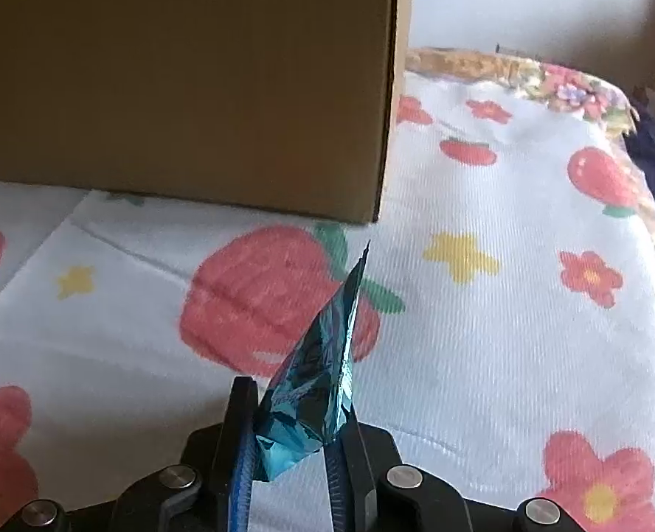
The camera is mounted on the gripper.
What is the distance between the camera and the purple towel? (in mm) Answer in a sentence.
I don't see a purple towel.
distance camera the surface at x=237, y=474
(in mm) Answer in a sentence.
Measured from the camera, the surface at x=237, y=474 is 78 millimetres away.
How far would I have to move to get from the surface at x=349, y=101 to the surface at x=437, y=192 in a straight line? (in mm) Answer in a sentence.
distance from the surface at x=349, y=101 to the surface at x=437, y=192 is roughly 82 millimetres
